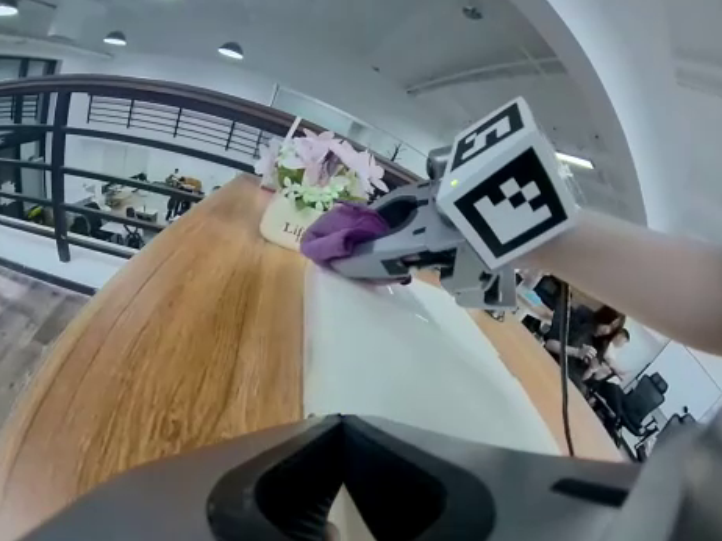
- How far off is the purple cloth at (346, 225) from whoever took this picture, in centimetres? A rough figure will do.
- 21 cm
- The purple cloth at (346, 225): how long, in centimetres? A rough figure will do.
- 8 cm
